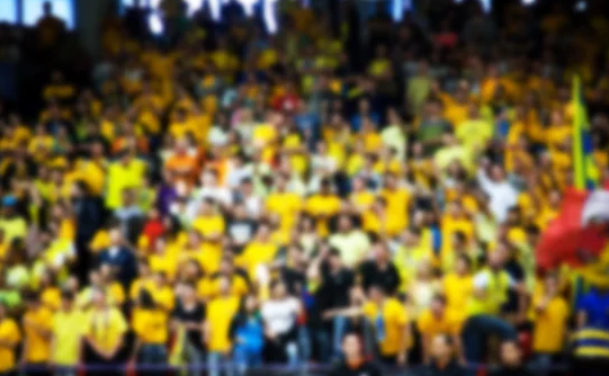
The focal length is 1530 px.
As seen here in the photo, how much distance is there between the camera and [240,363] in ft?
56.7

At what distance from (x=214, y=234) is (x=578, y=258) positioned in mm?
6967

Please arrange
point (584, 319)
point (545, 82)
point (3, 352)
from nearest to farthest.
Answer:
1. point (584, 319)
2. point (3, 352)
3. point (545, 82)

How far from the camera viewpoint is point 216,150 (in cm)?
2088

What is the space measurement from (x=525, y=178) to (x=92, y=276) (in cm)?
566

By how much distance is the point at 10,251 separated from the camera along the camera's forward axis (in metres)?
19.1

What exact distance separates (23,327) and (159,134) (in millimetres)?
5301

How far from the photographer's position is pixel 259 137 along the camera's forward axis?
832 inches

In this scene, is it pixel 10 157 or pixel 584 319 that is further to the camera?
pixel 10 157

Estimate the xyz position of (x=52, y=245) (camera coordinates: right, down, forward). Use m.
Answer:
(-3.25, 0.75, 19.62)

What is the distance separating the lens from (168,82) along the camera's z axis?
23.8 metres

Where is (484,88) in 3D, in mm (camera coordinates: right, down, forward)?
(2578, -1426, 21864)

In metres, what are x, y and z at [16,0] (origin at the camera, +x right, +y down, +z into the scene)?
(-5.28, -3.43, 27.92)

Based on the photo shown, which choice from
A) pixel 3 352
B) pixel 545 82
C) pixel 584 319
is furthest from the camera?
pixel 545 82

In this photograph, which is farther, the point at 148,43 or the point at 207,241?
the point at 148,43

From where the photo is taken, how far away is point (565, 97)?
21.0 meters

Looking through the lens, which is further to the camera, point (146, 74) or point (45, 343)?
point (146, 74)

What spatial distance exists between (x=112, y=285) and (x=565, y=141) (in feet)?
20.4

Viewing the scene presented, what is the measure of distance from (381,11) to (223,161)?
5907mm

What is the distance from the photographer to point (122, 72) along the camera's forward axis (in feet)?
78.9

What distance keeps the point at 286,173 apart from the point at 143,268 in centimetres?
252

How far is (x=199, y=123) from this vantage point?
22221mm

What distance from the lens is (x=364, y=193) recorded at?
19460 mm
